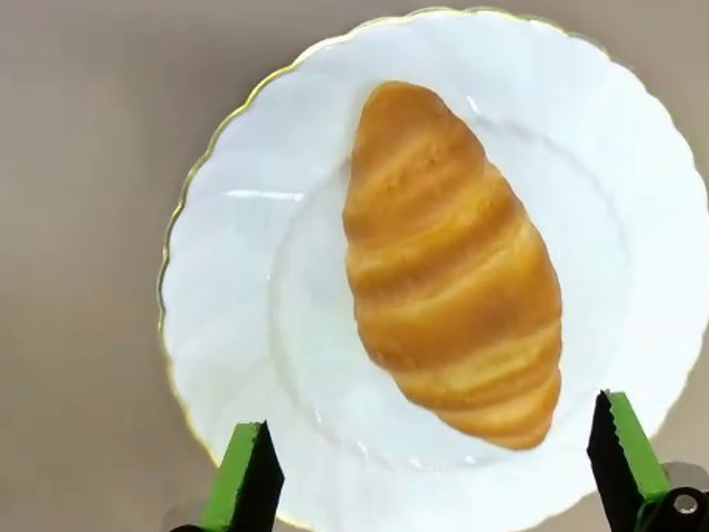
What's the camera depth reading for the plate located at (x=222, y=273), in mm? Roughly is fine. Don't use digits. One hundred ninety-three millimetres.
Say whether the croissant located at (x=450, y=279) is located less than 300 millimetres from the camera that shot this. Answer yes or no. Yes.
Distance, the plate located at (x=222, y=273) to the croissant located at (x=450, y=279), in mm? Roughly is fine. Don't use digits. Seventy-nine millimetres.
The spot at (x=405, y=275) to the spot at (x=101, y=90), how far, in mm? Roughly is fine. Don't use digits. One hundred twenty-five millimetres.
the spot at (x=379, y=464) vs the spot at (x=76, y=227), which is further away The spot at (x=379, y=464).
Distance of the spot at (x=106, y=345) from the lens, in mm? Roughly is fine. Don't use digits. Two hundred eleven millimetres.
Give me the range from the camera to the spot at (x=256, y=431). [mm] Roughly is fine. Don't use digits. One hundred twenty-eight millimetres.
